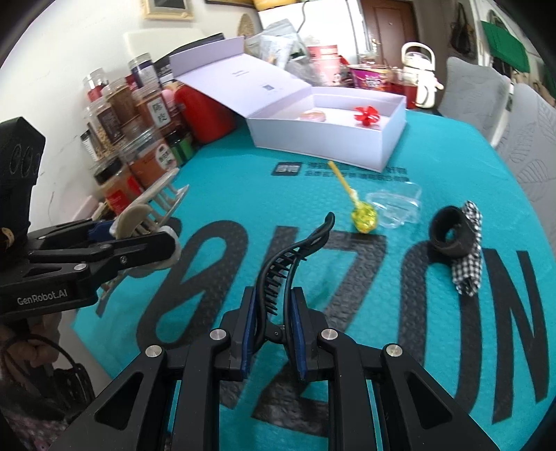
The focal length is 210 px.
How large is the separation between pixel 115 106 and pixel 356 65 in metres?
0.62

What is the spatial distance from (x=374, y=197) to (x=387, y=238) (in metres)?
0.05

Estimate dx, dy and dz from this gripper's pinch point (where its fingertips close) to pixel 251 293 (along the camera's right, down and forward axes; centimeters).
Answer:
(-1.2, -0.7, -2.1)

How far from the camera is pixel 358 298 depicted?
15.1 cm

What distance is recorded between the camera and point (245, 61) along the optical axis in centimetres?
39.3

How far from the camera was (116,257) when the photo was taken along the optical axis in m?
0.10

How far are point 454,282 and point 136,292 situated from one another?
0.32 m

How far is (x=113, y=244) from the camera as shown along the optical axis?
0.10 meters

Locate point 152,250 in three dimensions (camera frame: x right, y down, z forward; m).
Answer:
(-0.076, 0.009, 0.119)

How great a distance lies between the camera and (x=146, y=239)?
0.12m

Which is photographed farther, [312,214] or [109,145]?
[109,145]

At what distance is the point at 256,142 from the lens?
351 mm

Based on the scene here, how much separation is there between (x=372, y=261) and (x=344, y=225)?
4.8 centimetres

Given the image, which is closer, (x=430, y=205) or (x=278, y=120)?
(x=430, y=205)

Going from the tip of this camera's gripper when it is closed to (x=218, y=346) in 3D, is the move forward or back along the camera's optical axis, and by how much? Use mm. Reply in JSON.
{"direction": "back", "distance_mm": 58}

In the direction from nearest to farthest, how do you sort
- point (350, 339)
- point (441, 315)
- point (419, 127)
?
point (350, 339) < point (441, 315) < point (419, 127)

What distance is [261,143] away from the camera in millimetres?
346

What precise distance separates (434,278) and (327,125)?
0.709 ft

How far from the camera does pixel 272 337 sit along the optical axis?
0.343 ft

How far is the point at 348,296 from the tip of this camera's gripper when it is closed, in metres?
0.06

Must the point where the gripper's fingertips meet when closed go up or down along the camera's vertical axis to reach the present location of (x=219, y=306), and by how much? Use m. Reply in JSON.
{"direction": "down", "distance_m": 0.024}

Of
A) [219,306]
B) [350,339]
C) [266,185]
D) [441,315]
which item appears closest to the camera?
[350,339]

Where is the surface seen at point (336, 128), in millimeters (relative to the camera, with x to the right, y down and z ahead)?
(80, -137, 237)

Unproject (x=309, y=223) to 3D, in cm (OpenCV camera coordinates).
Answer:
(3.6, -1.3, 21.3)

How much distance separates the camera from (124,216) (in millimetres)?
107

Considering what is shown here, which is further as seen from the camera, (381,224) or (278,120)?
(278,120)

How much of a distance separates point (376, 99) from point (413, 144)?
0.15m
